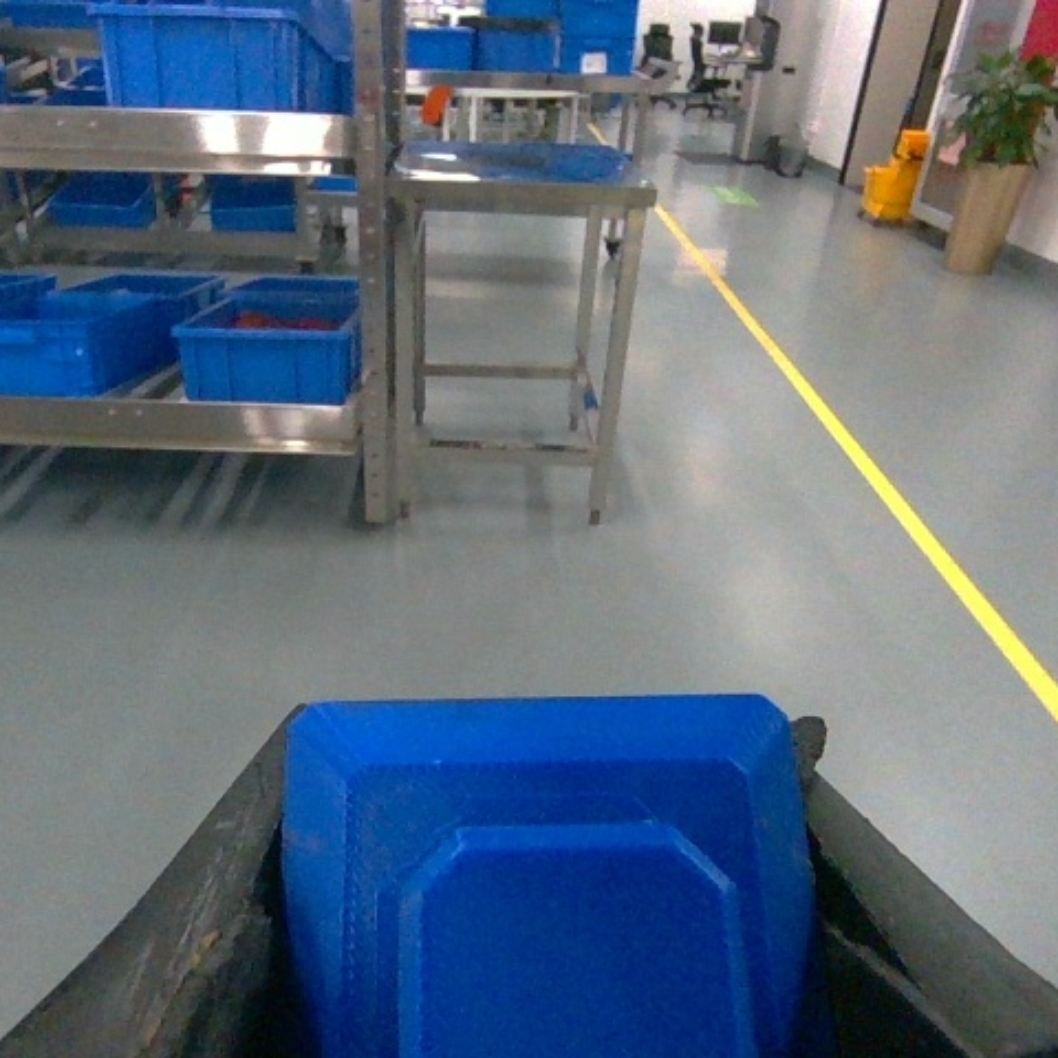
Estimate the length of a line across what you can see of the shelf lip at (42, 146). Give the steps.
Actual size ≈ 9.9 cm
Opposite edges: (42, 168), (44, 108)
Size in the image = √((44 - 42)² + (168 - 108)²) = 60 px
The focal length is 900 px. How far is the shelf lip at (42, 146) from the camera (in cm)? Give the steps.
Distance from the camera = focal length × actual size / size in the image = 900 × 9.9 / 60 = 148.5 cm
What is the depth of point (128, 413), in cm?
185.1
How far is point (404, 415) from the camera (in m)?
2.084
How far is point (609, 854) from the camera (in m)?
0.064
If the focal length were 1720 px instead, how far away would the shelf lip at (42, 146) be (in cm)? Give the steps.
Distance from the camera = focal length × actual size / size in the image = 1720 × 9.9 / 60 = 283.8 cm
